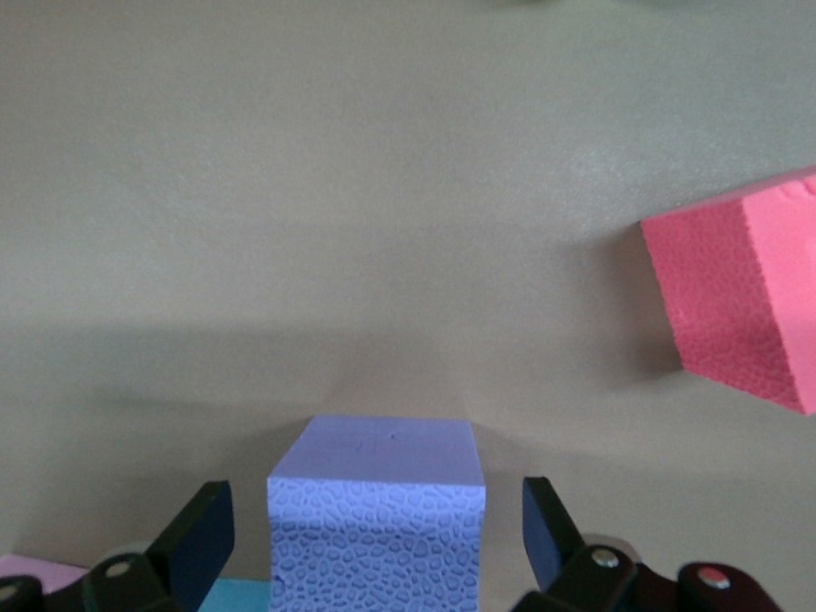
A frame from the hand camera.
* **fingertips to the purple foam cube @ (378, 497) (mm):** 35
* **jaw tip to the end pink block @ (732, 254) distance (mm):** 127
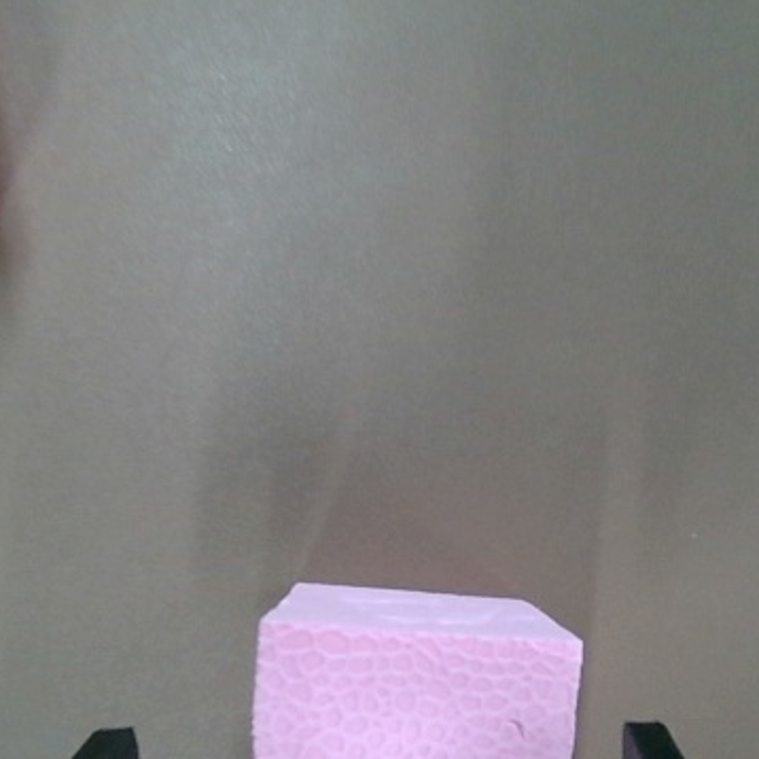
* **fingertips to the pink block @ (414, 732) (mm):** 18
